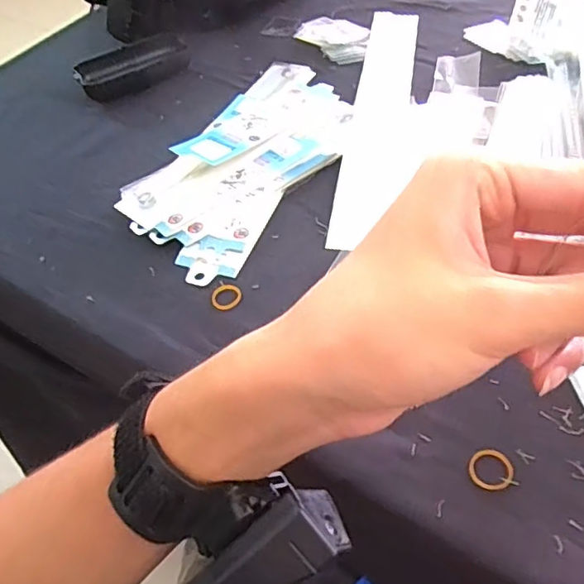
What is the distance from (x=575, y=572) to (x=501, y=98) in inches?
14.94

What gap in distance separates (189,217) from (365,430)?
0.840 ft

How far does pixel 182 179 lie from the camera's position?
0.434m

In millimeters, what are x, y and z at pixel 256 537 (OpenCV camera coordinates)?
(-14, 98, 223)

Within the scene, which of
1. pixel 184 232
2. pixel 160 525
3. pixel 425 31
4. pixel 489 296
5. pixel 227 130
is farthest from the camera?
pixel 425 31

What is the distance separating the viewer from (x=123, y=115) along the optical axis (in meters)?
0.528

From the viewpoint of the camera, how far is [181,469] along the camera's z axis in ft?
0.714

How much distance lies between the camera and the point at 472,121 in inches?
18.47

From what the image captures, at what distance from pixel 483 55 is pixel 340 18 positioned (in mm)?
173

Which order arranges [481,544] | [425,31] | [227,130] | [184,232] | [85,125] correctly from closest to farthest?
[481,544]
[184,232]
[227,130]
[85,125]
[425,31]

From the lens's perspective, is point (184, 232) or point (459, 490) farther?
point (184, 232)

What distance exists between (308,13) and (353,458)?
533 millimetres

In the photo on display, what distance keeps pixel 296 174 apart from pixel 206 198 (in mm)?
74

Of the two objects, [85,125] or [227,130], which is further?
[85,125]

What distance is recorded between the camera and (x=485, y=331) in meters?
0.163

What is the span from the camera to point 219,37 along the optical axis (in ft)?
1.976

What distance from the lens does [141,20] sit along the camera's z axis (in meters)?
0.613

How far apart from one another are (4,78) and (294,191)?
0.368 metres

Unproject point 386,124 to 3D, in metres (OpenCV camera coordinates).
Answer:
(0.080, -0.141, 0.467)

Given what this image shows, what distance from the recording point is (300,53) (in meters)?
0.571

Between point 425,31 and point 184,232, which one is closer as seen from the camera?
point 184,232

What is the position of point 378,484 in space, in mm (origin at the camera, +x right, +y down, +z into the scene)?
(44, 97, 281)

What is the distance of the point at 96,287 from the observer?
39.4cm
